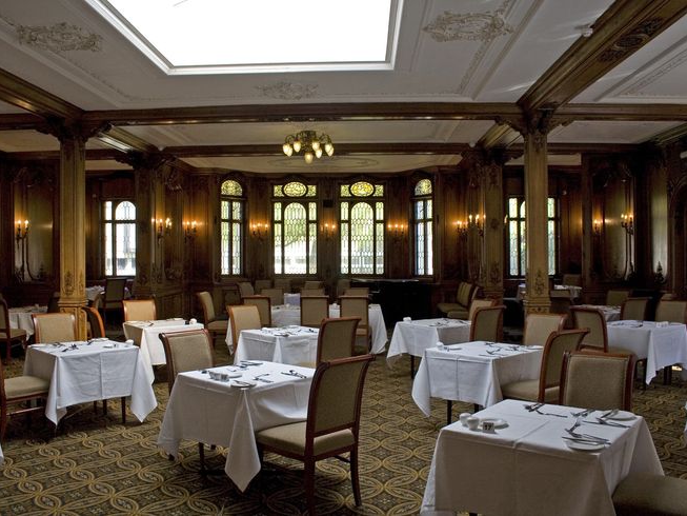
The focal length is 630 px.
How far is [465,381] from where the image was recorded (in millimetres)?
5557

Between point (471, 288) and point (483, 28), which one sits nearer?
point (483, 28)

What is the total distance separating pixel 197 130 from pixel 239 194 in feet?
17.4

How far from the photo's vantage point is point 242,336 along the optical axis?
7347 mm

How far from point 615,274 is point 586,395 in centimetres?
901

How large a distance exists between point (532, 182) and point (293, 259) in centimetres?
868

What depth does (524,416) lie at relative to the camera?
11.2 ft

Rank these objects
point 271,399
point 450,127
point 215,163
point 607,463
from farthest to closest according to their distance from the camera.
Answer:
1. point 215,163
2. point 450,127
3. point 271,399
4. point 607,463

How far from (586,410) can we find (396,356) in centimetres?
502

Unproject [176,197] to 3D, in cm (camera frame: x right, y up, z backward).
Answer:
(-370, 134, -1396)

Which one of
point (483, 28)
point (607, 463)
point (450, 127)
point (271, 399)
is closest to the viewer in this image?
point (607, 463)

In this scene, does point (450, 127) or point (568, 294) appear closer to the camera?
point (450, 127)

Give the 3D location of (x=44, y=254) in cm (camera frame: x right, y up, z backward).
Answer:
(-634, 8, -1343)

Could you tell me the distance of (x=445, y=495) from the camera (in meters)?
3.12

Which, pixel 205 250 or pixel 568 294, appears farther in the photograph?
pixel 205 250

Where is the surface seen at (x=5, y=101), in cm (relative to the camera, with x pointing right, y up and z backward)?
(-395, 183, -741)

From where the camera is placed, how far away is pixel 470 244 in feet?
43.4

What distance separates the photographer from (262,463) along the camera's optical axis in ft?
15.2

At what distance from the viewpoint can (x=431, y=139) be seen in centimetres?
1115

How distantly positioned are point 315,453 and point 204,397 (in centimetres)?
97

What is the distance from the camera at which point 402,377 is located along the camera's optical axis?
27.2 ft

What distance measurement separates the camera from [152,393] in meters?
6.16

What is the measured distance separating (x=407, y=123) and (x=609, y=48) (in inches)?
172
